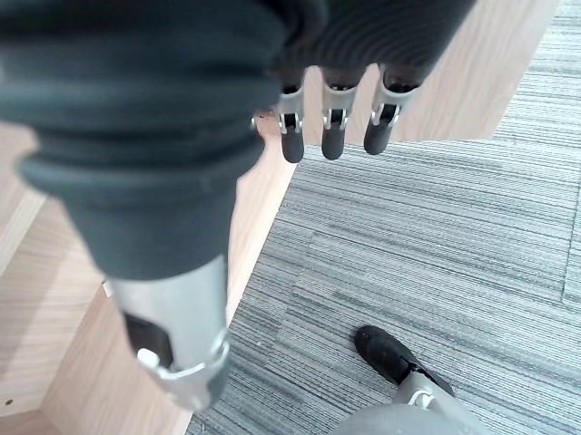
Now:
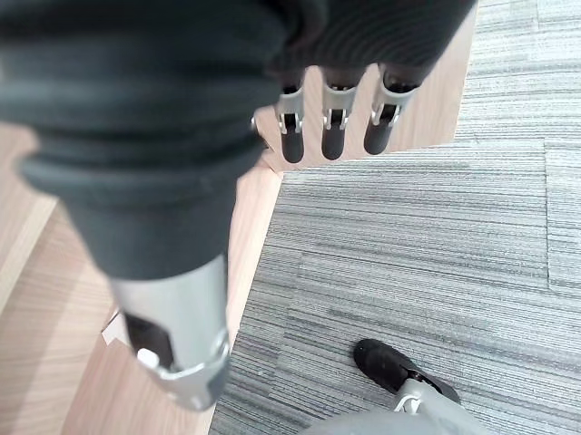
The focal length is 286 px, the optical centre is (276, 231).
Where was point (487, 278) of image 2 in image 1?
[500, 283]
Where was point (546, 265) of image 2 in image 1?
[562, 278]
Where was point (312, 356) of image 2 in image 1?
[312, 335]
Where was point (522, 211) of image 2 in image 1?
[548, 221]
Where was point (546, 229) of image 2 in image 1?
[570, 243]
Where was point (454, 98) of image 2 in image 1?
[506, 92]
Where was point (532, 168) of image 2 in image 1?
[567, 178]
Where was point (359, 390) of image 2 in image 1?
[356, 373]
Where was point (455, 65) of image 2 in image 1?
[518, 55]
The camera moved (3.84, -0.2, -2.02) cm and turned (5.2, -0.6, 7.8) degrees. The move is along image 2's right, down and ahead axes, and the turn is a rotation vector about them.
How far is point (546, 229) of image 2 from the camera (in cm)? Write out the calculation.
Match in image 1: (570, 243)
Lens distortion: small
Corrected for the turn = (570, 243) rotated by (-5.2, 0.6, -7.8) degrees = (577, 228)
Parallax in x = 577 − 546 = 31 px
Pixels from centre = 577 − 276 = 301 px
Depth = (focal length × move right − pixels from centre × move ahead) / parallax = (286 × 3.84 − 301 × (-2.02)) / 31 = (1098.24 − (-608.02)) / 31 = 1706.26 / 31 = 55.0 cm
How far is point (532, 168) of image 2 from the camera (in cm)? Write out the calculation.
Match in image 1: (567, 178)
Lens distortion: small
Corrected for the turn = (567, 178) rotated by (-5.2, 0.6, -7.8) degrees = (560, 165)
Parallax in x = 560 − 532 = 28 px
Pixels from centre = 560 − 276 = 284 px
Depth = (focal length × move right − pixels from centre × move ahead) / parallax = (286 × 3.84 − 284 × (-2.02)) / 28 = (1098.24 − (-573.68)) / 28 = 1671.92 / 28 = 59.7 cm
